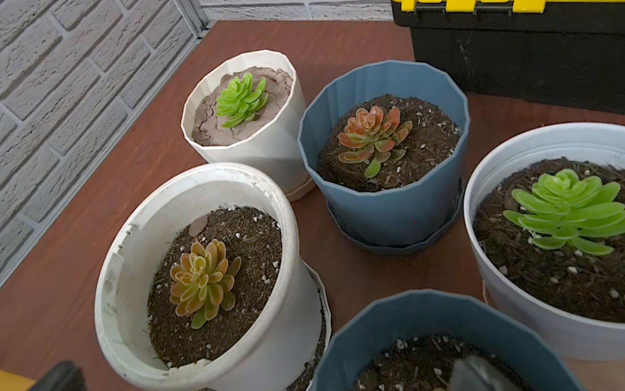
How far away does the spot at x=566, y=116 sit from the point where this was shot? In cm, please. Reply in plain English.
It's about 41.1 centimeters away.
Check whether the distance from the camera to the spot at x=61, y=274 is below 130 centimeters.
Yes
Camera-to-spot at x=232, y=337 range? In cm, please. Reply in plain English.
Estimated at 28.9 centimeters.
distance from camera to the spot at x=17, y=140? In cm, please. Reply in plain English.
Roughly 60.1 centimeters.
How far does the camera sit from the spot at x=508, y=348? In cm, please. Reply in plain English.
23.5 centimeters.
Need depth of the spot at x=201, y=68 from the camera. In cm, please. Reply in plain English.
70.7 centimeters.
